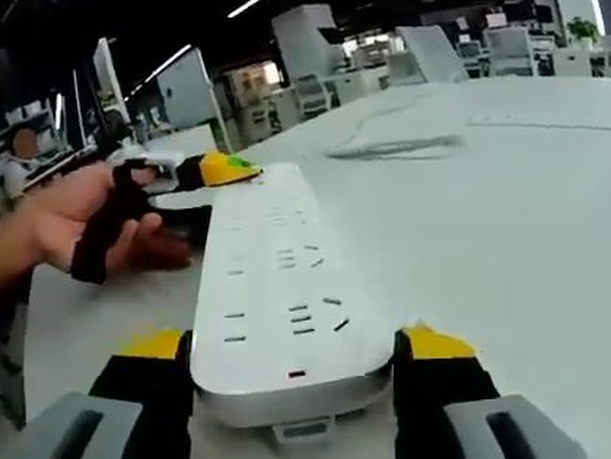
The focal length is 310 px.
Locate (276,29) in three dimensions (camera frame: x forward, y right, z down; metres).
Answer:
(4.885, -0.527, -3.736)

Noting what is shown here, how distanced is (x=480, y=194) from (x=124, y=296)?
306 mm

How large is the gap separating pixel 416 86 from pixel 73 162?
1110 mm

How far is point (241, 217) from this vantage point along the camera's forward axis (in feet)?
0.612

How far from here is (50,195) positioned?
0.181 metres

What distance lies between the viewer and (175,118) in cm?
266.0

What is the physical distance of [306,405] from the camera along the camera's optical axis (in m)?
0.085

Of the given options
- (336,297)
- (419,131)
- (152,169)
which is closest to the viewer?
(336,297)

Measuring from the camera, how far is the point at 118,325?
18.7cm

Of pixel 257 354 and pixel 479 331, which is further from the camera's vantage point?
pixel 479 331

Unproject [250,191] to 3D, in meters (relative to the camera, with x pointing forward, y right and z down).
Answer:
(0.228, -0.042, -0.028)

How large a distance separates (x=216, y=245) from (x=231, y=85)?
5.479m

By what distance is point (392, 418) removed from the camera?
0.098 metres

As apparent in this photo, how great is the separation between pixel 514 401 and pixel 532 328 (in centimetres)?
7.1

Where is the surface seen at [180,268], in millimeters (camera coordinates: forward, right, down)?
(243, -105, 35)

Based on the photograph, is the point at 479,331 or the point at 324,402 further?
the point at 479,331

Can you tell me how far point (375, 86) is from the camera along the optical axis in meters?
3.428

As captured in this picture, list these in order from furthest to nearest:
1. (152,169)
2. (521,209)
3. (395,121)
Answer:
(395,121)
(152,169)
(521,209)

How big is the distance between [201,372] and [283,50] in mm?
6020

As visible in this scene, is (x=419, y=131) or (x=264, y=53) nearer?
(x=419, y=131)

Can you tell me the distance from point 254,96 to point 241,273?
17.567 feet

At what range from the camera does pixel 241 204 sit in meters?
0.205

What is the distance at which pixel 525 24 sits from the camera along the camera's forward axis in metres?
3.508
